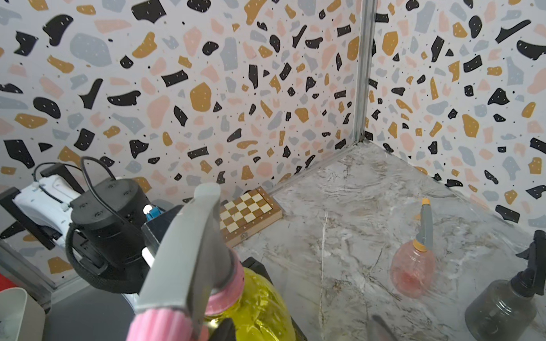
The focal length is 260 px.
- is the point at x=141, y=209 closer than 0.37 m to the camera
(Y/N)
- Y
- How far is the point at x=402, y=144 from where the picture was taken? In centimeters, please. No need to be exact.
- That's 86 cm.
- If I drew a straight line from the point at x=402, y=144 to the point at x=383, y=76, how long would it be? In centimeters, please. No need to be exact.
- The distance is about 22 cm.
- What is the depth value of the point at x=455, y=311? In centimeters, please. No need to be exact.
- Roughly 48 cm.
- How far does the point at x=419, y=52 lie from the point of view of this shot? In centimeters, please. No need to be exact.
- It's roughly 70 cm from the lens.
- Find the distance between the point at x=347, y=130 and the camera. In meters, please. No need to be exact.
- Maybe 0.99 m.
